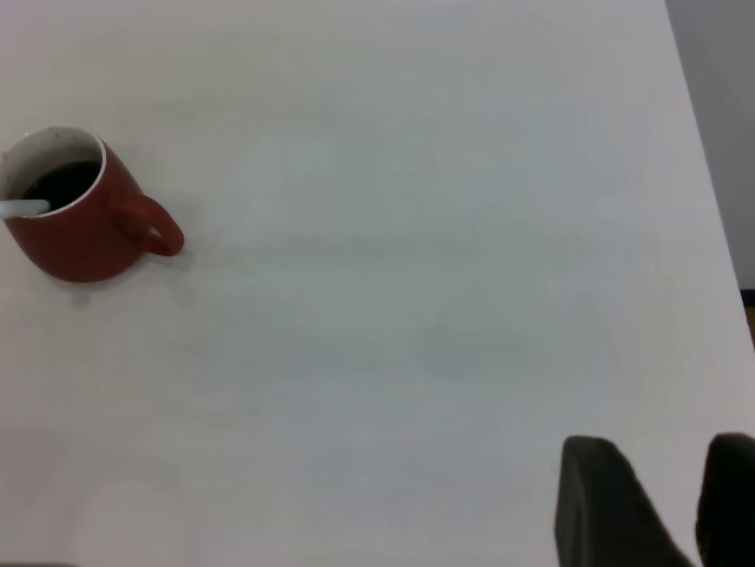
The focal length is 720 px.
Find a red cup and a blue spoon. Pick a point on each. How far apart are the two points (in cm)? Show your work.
Red cup: pixel (84, 230), depth ≈ 50.8 cm
Blue spoon: pixel (21, 209), depth ≈ 50.4 cm
Offset in the image plane ≈ 4.4 cm
Depth offset = 50.8 - 50.4 = 0.4 cm
Total distance = √(offset in the image plane² + depth offset²) = √(4.4² + 0.4²) = 4.4 cm
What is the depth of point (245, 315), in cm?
53.5
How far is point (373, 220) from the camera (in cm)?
57.6
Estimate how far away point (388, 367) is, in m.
0.511
